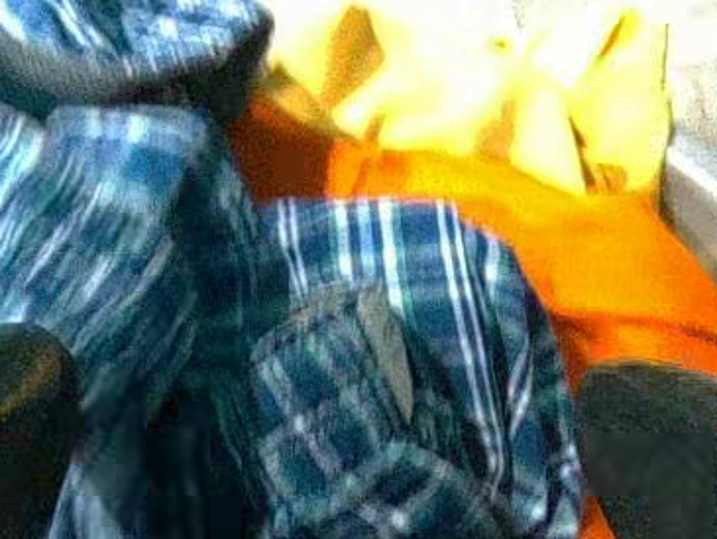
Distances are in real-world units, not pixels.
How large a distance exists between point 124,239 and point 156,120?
0.115ft

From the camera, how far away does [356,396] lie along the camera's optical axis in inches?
5.93

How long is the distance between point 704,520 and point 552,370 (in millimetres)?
115

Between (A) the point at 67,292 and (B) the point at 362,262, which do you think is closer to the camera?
(A) the point at 67,292

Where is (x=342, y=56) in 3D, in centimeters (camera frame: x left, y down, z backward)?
(0.6, -7.5, -29.0)

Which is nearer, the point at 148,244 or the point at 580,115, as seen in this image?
the point at 148,244

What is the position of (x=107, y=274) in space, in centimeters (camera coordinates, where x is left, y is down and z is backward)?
(4.3, 0.1, -13.3)

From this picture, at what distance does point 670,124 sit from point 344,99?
0.366 feet

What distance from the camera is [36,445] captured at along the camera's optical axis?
3.20 inches

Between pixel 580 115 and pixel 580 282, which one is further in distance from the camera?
pixel 580 115

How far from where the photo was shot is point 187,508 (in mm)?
135

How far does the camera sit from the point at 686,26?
1106mm

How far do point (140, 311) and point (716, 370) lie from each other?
168 mm

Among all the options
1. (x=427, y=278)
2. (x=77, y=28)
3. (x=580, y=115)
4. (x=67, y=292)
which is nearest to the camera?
(x=67, y=292)

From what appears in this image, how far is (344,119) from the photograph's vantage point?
0.27 m

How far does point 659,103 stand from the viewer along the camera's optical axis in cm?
28.5

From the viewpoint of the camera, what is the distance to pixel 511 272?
0.633 ft

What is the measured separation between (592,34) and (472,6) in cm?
96.7

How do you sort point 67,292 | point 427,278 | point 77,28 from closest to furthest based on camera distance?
point 67,292
point 427,278
point 77,28

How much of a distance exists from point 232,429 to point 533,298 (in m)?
0.09

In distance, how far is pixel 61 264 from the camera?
132 millimetres

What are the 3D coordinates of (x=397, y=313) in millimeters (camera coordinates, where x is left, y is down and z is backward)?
(-9, 11, -187)

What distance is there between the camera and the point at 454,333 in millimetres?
183
